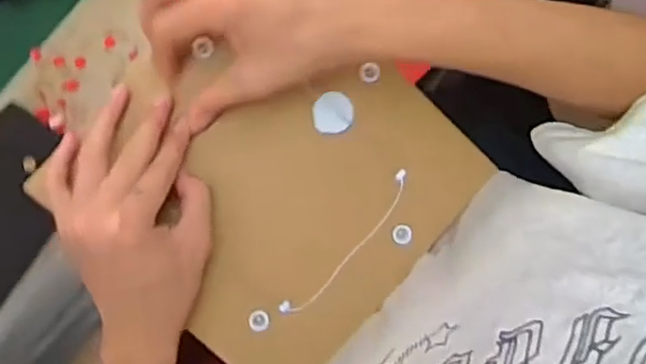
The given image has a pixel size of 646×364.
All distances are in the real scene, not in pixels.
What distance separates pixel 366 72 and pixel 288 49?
8.6 cm

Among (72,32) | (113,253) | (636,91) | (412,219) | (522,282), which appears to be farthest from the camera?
(72,32)

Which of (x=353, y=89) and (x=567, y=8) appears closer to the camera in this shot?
(x=567, y=8)

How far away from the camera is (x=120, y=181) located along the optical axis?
0.371 metres

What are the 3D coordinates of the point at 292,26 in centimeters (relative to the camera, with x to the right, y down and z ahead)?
(-1.7, -8.5, 35.5)

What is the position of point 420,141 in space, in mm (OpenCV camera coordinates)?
(66, -27, 439)

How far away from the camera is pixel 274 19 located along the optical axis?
35.2 centimetres

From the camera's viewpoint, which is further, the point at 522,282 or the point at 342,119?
the point at 342,119

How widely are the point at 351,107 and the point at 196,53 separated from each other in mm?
106

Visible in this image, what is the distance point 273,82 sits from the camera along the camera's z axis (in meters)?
0.373

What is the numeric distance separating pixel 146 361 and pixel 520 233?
22.3 cm

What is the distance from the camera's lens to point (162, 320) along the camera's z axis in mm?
372

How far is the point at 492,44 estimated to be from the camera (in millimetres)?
384

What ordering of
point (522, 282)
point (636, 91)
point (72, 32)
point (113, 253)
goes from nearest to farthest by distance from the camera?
point (522, 282) → point (113, 253) → point (636, 91) → point (72, 32)

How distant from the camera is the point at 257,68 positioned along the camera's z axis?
365 mm

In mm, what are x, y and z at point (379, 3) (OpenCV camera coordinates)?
(31, -98, 358)

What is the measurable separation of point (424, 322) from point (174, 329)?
14.6 cm

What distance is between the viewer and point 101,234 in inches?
13.79

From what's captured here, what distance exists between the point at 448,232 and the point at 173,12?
0.743 feet

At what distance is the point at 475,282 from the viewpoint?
0.328 m

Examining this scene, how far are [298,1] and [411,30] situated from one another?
0.221 ft

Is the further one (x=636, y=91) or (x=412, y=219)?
(x=412, y=219)

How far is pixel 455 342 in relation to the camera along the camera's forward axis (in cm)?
29.5
